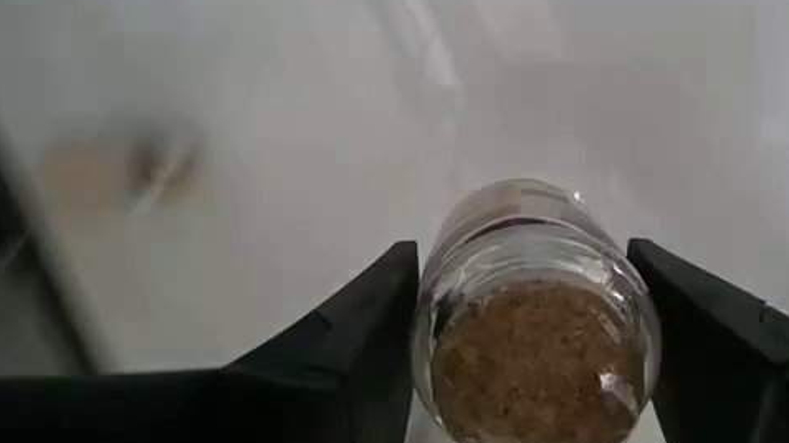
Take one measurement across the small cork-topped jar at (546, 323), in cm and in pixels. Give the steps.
Physical span ~ 3.6 cm
Edges: (414, 323), (657, 323)
Span in pixels = 657 - 414 = 243 px
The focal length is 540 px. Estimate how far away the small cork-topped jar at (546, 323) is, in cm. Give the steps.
Distance from the camera = focal length * physical span / span in pixels = 540 * 3.6 / 243 = 8.0 cm
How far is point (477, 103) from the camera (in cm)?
25.9
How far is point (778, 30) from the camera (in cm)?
23.6
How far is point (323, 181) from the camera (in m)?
0.28
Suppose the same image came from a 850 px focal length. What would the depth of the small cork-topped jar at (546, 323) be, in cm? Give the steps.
Distance from the camera = focal length * physical span / span in pixels = 850 * 3.6 / 243 = 12.6 cm
